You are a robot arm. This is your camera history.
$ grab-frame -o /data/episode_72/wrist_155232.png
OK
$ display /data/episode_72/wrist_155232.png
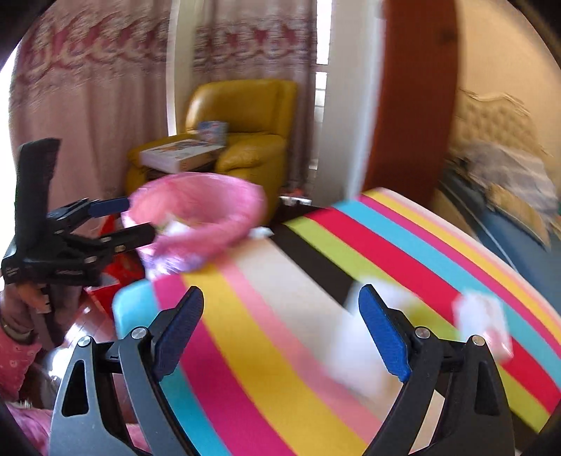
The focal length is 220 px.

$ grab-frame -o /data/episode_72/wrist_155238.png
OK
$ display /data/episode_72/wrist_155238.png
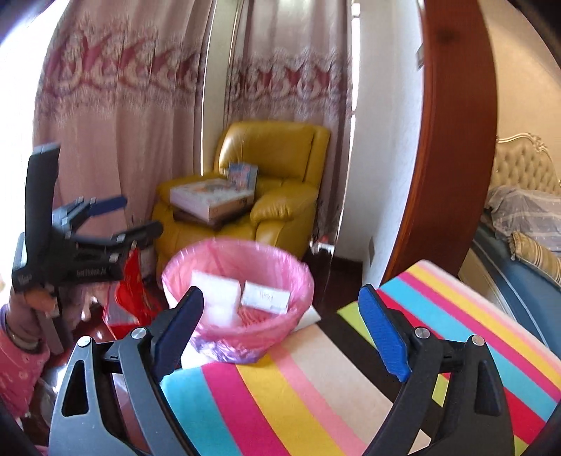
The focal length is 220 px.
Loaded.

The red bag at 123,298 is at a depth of 63.5 cm.
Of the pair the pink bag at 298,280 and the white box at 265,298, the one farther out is the pink bag.
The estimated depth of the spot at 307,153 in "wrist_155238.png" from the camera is 137.2 cm.
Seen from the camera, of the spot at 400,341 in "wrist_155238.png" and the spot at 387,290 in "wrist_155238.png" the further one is the spot at 387,290 in "wrist_155238.png".
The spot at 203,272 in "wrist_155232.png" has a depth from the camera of 27.4 cm.
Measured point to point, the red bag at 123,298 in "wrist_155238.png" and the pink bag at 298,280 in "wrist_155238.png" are 71.6 cm apart.
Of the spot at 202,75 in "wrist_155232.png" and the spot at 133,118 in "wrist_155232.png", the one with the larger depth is the spot at 202,75 in "wrist_155232.png".
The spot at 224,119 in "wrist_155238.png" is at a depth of 163.7 cm.
